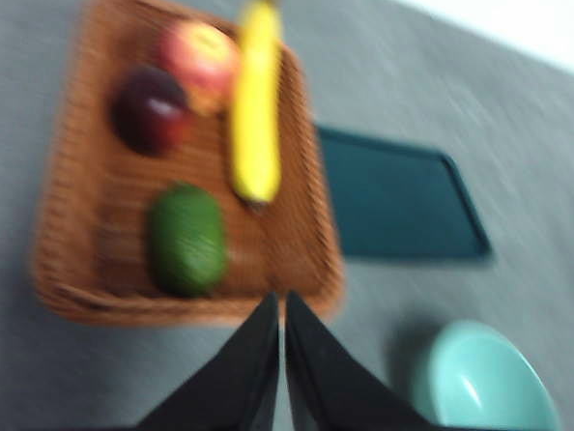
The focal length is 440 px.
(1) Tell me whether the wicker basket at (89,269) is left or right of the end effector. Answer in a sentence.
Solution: It's left for the wicker basket at (89,269).
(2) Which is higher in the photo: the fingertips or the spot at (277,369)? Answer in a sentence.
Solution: The fingertips are higher in the photo.
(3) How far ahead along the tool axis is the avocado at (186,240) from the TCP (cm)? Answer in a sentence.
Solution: I'd say 14.8 centimeters.
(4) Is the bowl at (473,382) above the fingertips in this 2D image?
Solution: No.
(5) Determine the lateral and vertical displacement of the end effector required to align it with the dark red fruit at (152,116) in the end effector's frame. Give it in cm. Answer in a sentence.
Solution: Shift 9.7 centimeters left and 1.5 centimeters up.
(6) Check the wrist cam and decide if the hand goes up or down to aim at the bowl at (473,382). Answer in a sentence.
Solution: The gripper should go down.
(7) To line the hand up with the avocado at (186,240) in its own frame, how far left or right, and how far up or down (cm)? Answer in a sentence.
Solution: To center the avocado at (186,240) on the tool axis, the gripper moves 6.3 centimeters left and 5.1 centimeters down.
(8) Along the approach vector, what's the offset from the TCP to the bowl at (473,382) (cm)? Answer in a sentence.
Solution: I'd say 20.1 centimeters.
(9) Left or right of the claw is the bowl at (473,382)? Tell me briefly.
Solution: right
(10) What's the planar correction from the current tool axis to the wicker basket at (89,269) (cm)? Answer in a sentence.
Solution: It's 12.9 centimeters left and 7.4 centimeters down in the gripper's frame.
